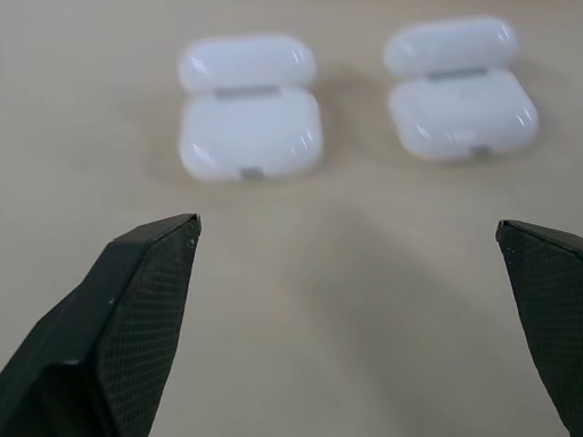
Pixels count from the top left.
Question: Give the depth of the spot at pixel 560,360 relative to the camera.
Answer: About 0.075 m

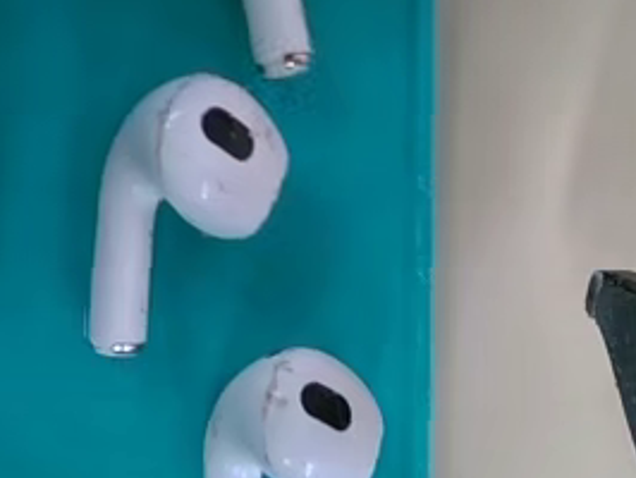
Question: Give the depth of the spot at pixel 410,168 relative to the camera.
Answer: About 0.124 m

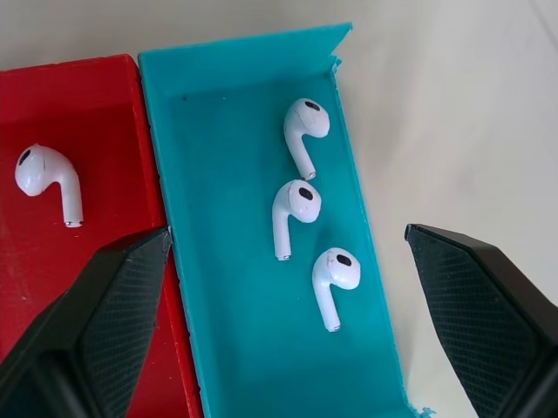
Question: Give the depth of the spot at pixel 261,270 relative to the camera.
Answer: About 0.207 m

